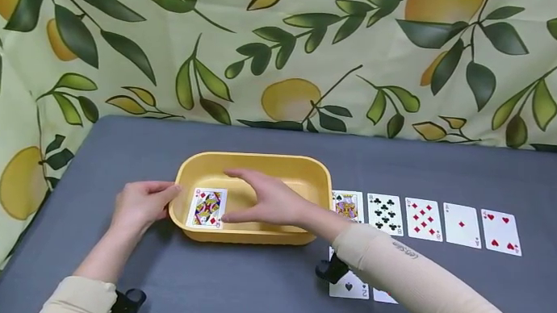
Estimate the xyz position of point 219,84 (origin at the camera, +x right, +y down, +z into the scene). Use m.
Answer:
(-0.106, -0.145, 0.677)

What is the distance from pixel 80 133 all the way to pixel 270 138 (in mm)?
356

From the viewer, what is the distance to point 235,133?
773 mm

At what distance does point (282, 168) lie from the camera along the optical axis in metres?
0.655

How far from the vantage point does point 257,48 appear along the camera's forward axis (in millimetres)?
603

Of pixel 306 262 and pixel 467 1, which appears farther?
pixel 306 262

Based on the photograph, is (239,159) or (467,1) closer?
(467,1)

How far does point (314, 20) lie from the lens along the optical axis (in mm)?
551

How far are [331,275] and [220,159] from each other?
0.324 metres

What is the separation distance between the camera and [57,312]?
0.375m

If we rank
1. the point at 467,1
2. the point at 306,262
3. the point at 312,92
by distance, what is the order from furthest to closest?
1. the point at 312,92
2. the point at 306,262
3. the point at 467,1

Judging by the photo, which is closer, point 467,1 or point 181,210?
point 467,1

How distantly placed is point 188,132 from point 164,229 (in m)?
0.244

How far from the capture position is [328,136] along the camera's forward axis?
2.518ft

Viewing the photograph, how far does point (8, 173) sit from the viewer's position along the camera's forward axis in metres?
0.507

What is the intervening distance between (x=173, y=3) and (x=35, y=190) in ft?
1.243

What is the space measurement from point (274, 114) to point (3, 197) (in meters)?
0.448

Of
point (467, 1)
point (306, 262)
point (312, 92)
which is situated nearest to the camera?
point (467, 1)

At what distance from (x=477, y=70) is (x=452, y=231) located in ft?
0.989

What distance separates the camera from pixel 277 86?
66.6cm

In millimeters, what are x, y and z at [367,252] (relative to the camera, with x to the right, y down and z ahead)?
(101, 121, 421)

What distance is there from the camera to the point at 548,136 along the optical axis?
692 millimetres

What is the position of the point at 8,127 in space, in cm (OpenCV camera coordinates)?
(-35.0, -4.2, 49.4)
